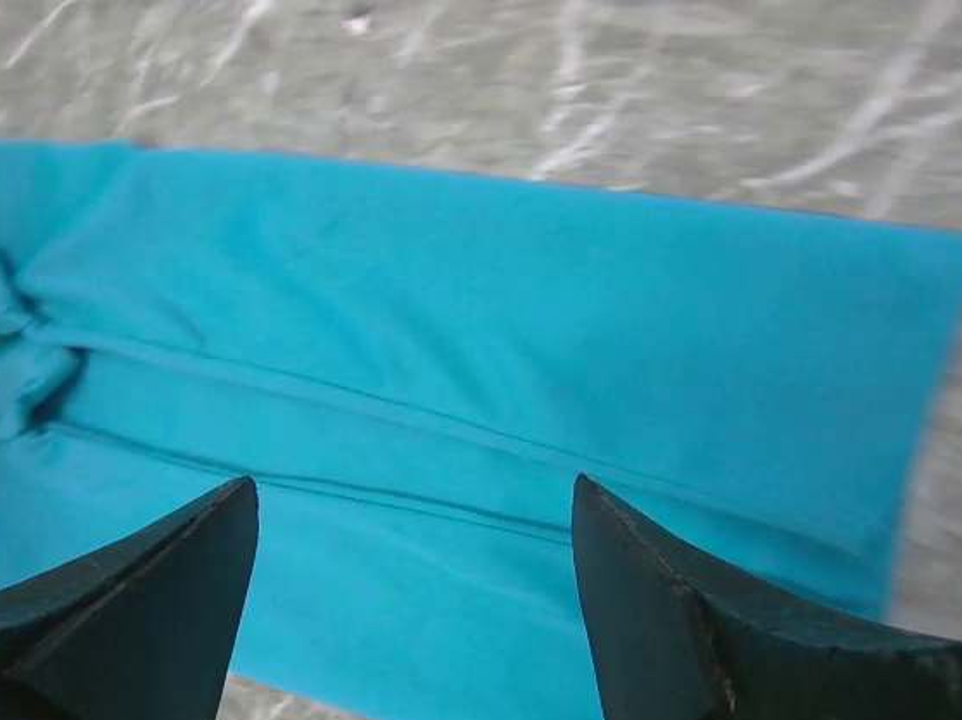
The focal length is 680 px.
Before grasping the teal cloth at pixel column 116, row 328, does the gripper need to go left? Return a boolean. true
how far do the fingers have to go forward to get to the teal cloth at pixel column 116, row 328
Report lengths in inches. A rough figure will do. about 6 inches
